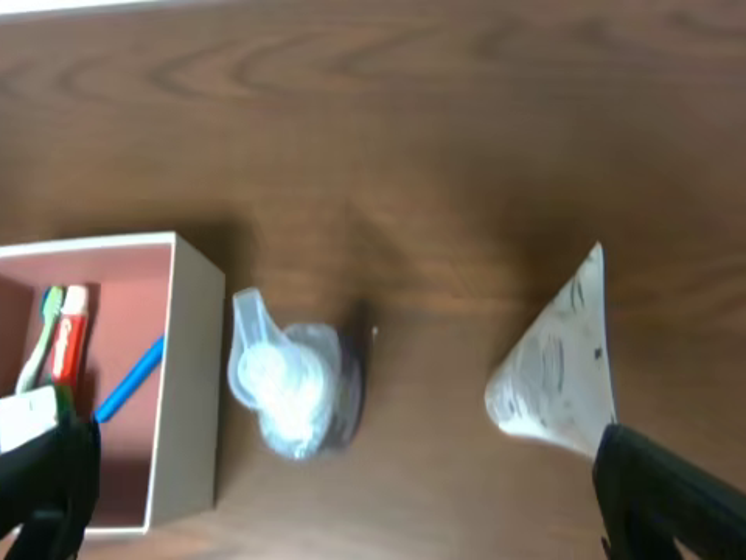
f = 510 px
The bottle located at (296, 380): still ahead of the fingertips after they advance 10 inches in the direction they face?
no

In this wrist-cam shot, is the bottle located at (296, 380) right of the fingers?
no

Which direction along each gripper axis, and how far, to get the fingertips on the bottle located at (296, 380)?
1.0 inches to the left, 3.4 inches down, 5.6 inches forward

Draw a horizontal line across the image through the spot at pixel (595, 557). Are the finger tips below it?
no

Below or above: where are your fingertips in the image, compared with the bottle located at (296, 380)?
below

